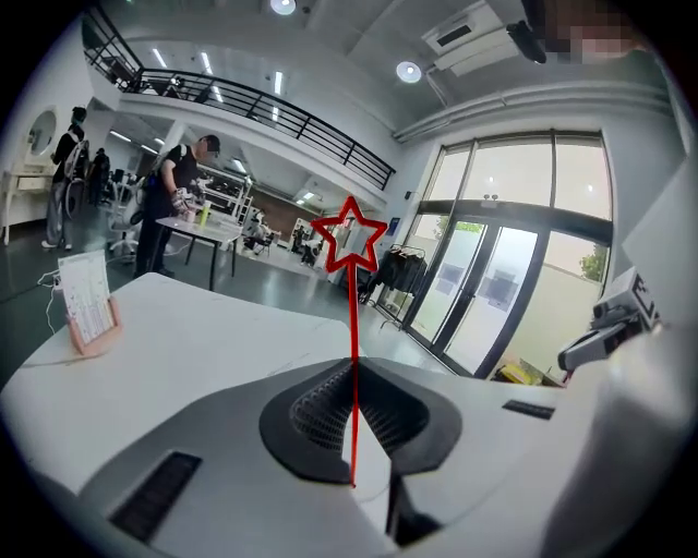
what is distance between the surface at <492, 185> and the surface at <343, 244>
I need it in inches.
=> 148.0
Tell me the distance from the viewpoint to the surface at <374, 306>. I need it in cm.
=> 384.6
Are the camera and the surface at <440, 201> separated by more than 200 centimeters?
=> Yes
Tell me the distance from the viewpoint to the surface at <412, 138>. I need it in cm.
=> 380.4
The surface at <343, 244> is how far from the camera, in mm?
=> 4638
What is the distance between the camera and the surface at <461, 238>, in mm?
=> 2557
